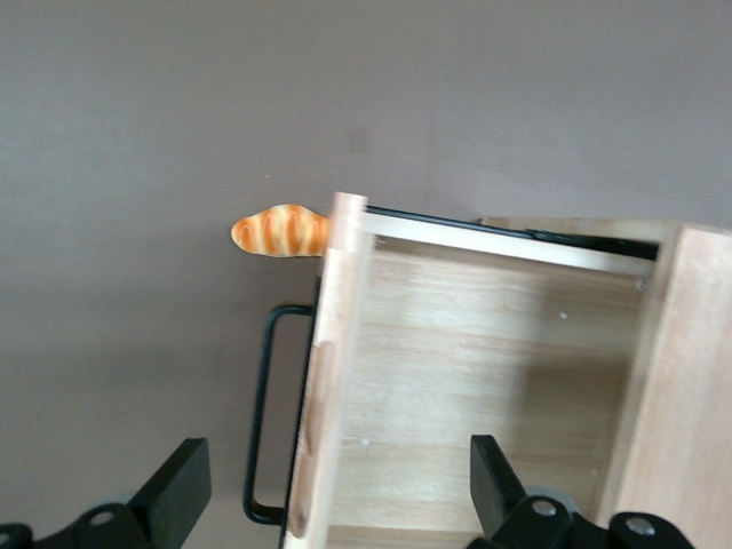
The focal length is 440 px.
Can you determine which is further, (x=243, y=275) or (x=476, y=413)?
(x=243, y=275)

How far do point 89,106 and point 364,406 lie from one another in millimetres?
458

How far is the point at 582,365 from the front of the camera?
40.2cm

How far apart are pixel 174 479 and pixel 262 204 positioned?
1.499 feet

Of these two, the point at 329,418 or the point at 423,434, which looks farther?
the point at 423,434

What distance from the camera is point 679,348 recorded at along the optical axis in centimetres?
27.6

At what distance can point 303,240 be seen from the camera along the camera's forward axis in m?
0.527

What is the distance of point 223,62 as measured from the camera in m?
0.517

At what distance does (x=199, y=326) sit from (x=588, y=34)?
0.622m

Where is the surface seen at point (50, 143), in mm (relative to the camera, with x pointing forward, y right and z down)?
(505, -365, -158)

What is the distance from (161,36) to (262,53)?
113 millimetres

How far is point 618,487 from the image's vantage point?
0.287 m

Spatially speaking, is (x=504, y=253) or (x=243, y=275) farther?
(x=243, y=275)

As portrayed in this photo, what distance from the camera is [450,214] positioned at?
57.9cm

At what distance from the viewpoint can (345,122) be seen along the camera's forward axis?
54.6cm

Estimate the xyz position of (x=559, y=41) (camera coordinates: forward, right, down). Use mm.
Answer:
(566, 244, -308)

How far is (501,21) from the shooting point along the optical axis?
0.553 meters
